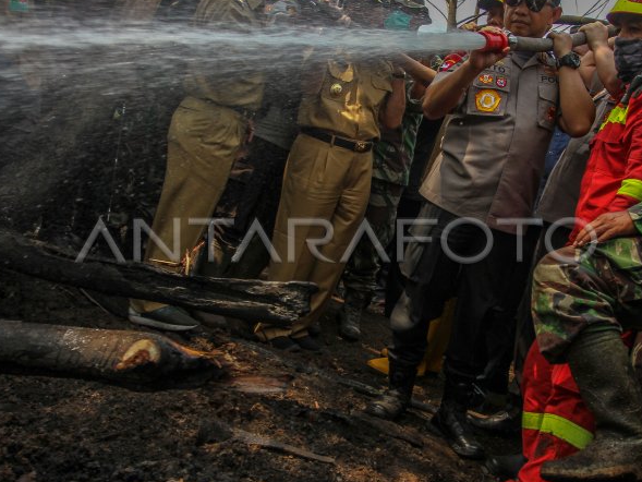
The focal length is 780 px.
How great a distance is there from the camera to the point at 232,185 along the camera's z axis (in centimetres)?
645

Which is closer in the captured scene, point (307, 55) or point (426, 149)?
point (307, 55)

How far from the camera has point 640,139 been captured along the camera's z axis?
3.45 meters

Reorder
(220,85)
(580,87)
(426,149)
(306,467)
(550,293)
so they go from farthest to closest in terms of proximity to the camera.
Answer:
1. (426,149)
2. (220,85)
3. (580,87)
4. (306,467)
5. (550,293)

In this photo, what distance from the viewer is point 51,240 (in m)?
4.73

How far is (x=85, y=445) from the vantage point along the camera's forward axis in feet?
9.46

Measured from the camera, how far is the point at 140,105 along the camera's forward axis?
18.9ft

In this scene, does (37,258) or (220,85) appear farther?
(220,85)

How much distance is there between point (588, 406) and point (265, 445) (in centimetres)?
135

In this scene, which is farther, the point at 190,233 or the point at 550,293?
the point at 190,233

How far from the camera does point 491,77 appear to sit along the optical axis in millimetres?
4232

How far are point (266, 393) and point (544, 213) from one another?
1.90 metres

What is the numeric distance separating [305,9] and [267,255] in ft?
5.78

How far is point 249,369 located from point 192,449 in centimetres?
125

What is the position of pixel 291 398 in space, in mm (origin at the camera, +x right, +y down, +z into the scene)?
(-151, 809, 4000)

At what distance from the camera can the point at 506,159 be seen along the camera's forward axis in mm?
4177

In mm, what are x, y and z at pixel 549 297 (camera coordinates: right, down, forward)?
(800, 196, 2704)

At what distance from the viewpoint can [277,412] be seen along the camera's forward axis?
3.76 metres

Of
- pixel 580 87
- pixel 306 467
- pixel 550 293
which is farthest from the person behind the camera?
pixel 580 87

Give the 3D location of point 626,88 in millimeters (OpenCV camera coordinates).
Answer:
(1496, -745, 3786)

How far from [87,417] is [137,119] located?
9.95ft

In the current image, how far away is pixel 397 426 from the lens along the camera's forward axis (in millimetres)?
4107

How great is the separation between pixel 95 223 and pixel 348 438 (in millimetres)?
2548
